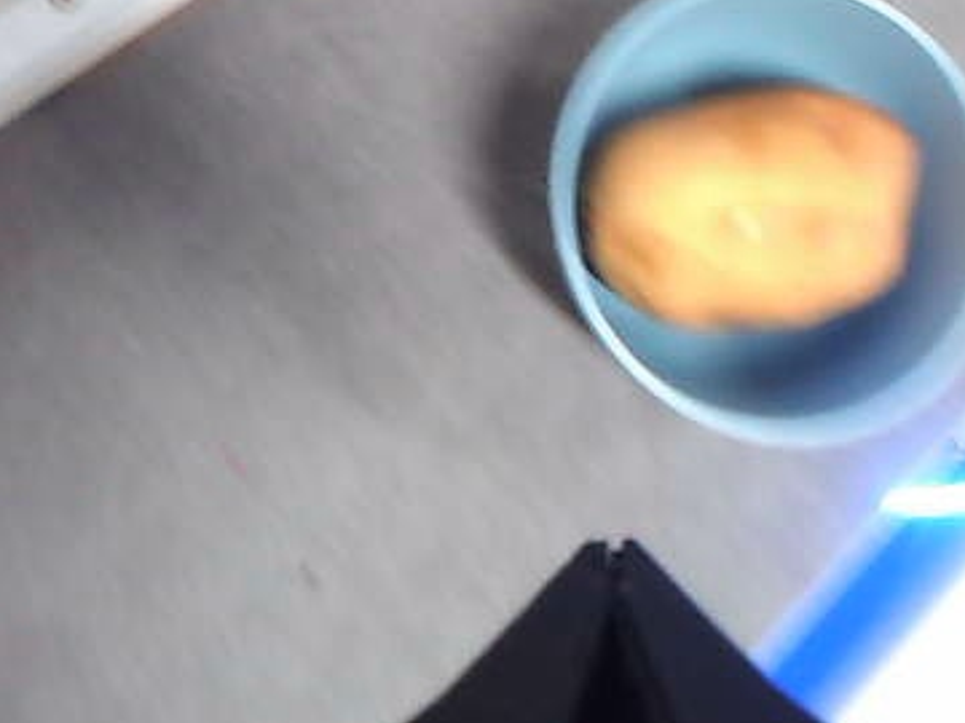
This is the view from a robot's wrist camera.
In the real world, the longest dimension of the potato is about 8.7 centimeters.
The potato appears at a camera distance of 29.9 centimeters.
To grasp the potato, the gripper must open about 6.1 centimeters.
